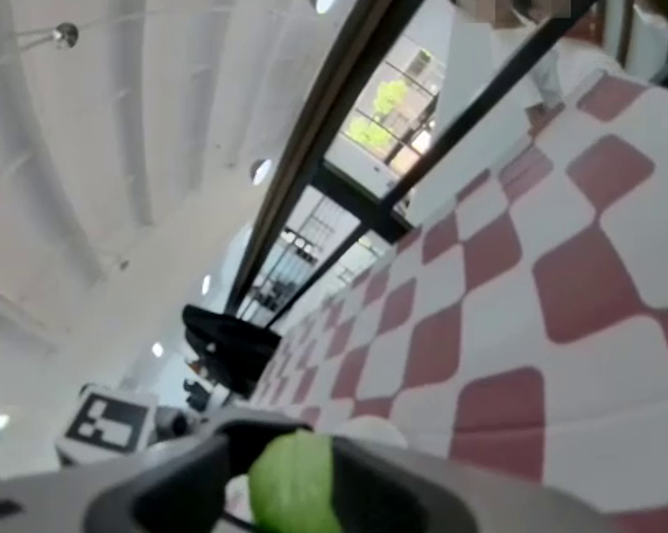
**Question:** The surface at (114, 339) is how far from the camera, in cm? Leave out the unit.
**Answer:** 321.4

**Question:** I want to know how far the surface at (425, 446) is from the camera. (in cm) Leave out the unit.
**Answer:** 16.9

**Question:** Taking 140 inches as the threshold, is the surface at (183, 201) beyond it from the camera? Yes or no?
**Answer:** yes

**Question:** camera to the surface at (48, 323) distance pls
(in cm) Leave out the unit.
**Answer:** 218.6

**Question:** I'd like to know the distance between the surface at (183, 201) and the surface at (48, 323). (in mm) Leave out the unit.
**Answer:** 3721

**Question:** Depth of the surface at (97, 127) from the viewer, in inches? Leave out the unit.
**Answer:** 85.5

